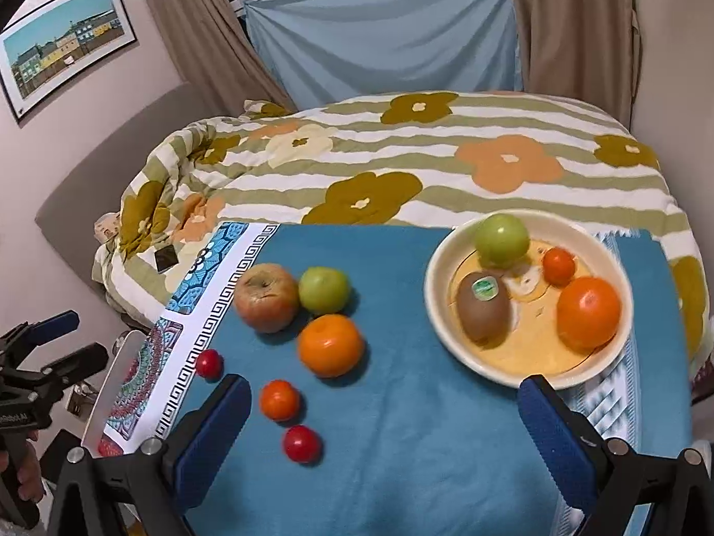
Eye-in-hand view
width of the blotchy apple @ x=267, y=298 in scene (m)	0.068
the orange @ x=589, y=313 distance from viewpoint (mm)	213
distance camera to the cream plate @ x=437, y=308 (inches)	10.5
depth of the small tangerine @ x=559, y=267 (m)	0.268
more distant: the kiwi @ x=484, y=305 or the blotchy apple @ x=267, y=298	blotchy apple
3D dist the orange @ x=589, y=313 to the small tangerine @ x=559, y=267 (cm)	6.8
